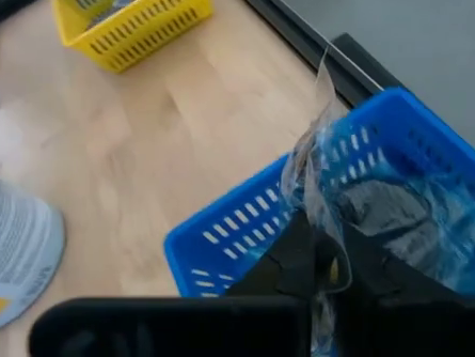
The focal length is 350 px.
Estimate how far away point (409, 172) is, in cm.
20.1
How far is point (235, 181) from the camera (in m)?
0.26
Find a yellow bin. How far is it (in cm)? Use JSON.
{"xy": [123, 40], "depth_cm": 34.0}
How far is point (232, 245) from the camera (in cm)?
19.9
